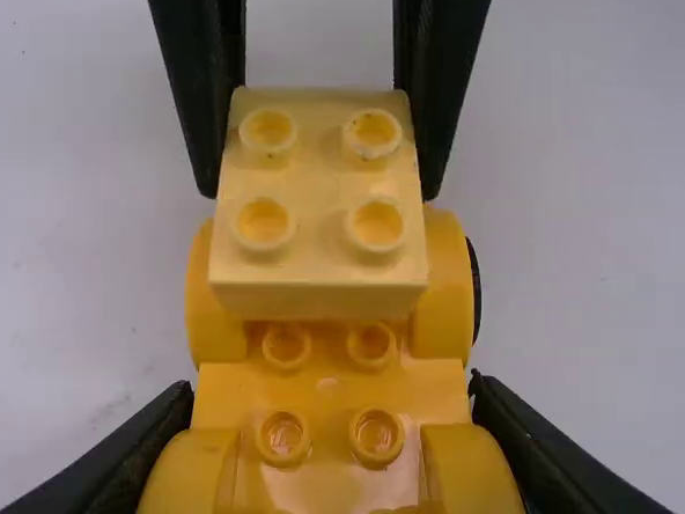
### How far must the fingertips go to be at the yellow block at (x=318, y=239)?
About 4.5 cm.

